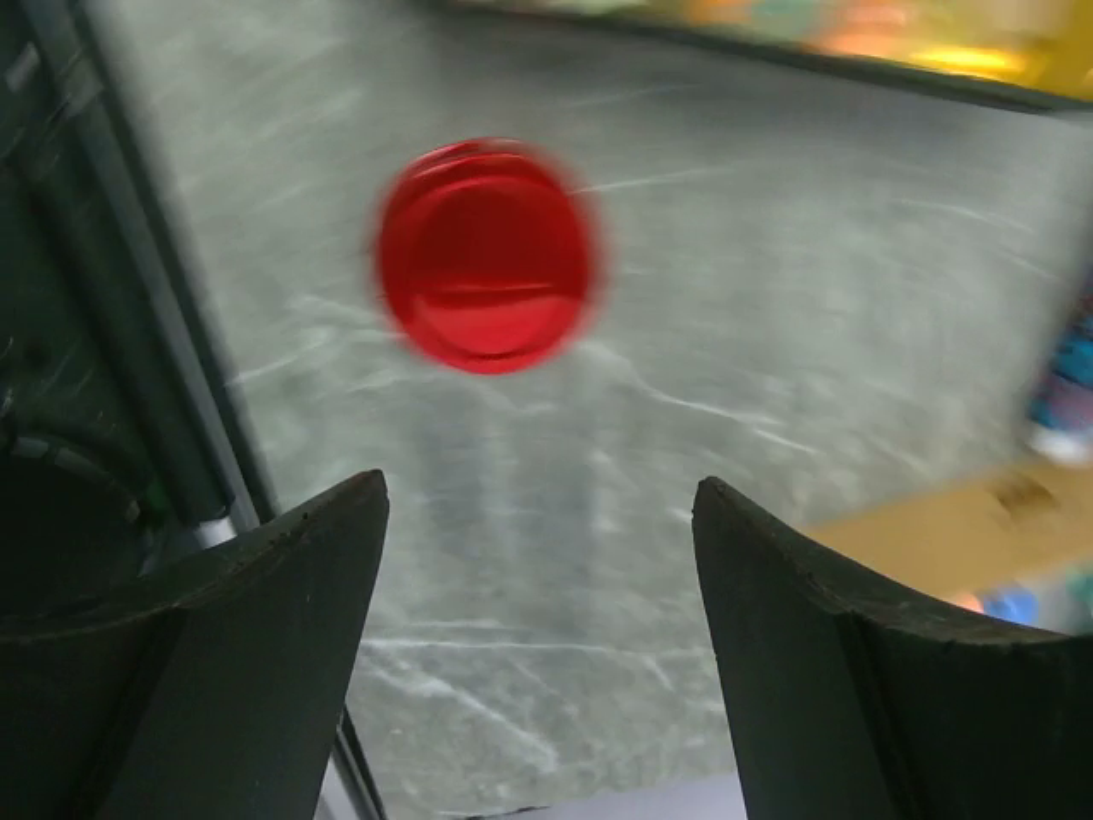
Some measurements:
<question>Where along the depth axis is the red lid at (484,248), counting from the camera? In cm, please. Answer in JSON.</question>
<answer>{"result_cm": 17.9}</answer>
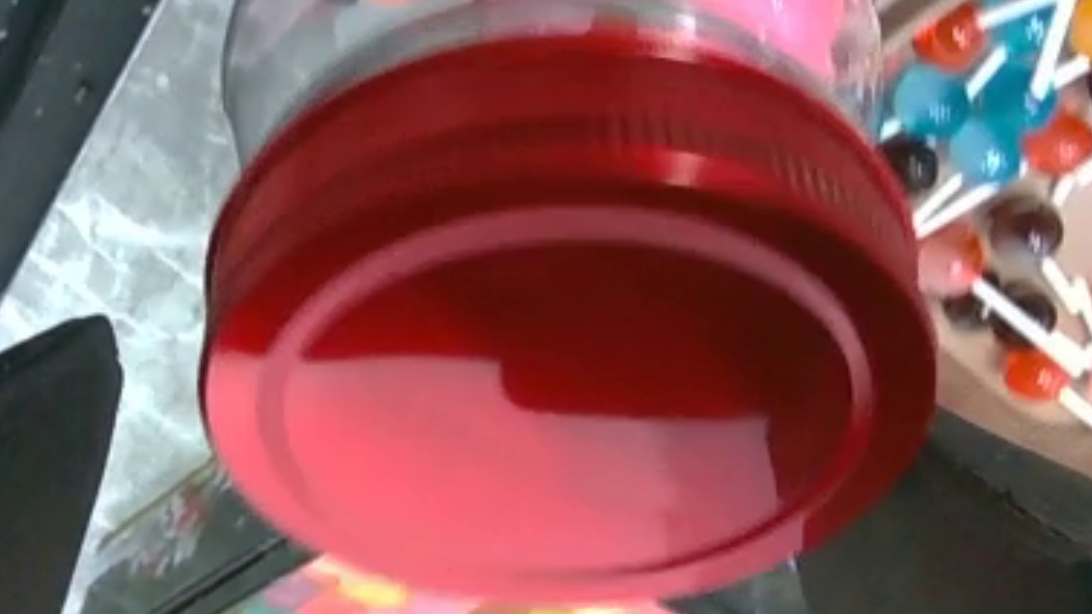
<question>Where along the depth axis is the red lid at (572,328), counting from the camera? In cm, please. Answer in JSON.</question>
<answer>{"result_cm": 9.1}</answer>
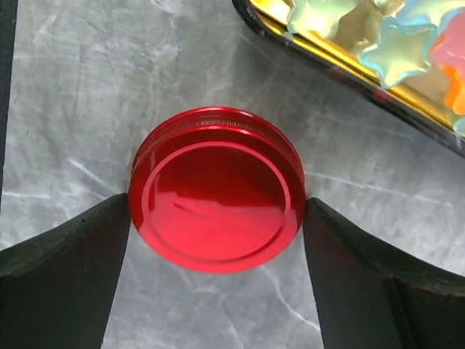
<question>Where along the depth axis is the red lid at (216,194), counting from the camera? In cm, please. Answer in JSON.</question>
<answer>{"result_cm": 13.5}</answer>
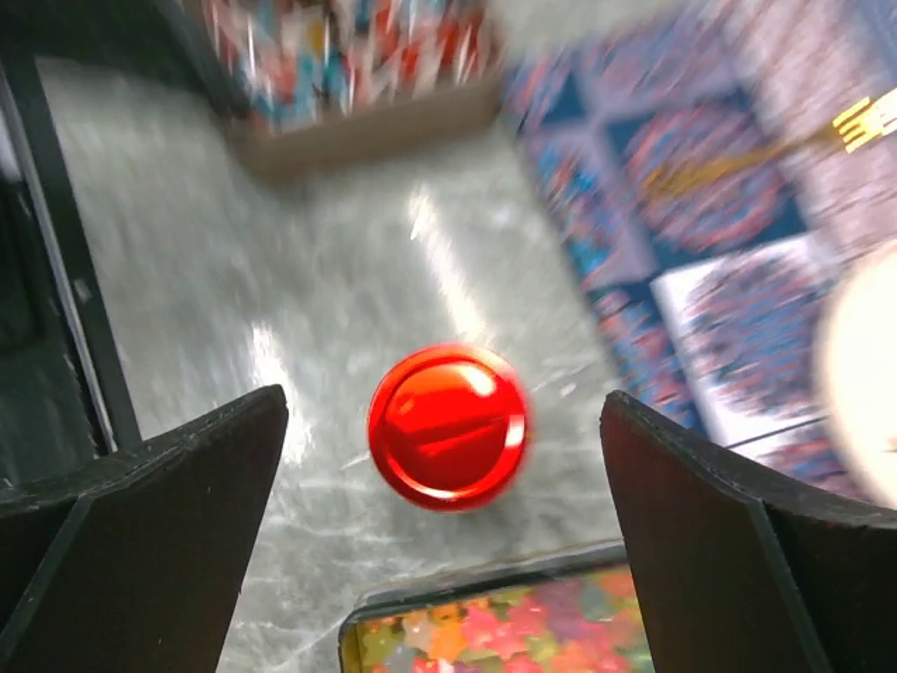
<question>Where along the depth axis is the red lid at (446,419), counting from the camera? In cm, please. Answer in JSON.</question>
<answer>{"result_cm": 20.9}</answer>
